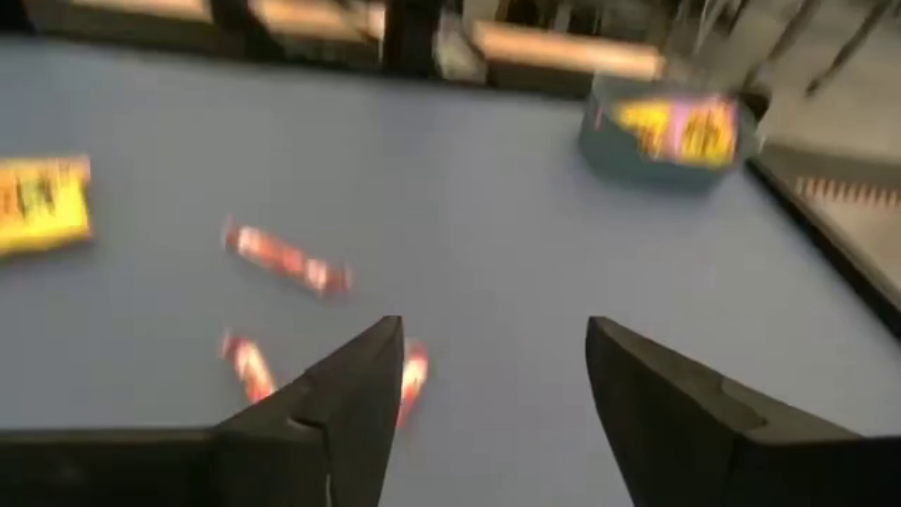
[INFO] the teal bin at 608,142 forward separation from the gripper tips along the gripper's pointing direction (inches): 12.8
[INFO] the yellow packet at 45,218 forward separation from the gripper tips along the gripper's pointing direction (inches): 5.8
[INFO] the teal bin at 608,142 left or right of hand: right
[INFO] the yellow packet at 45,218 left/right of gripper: left
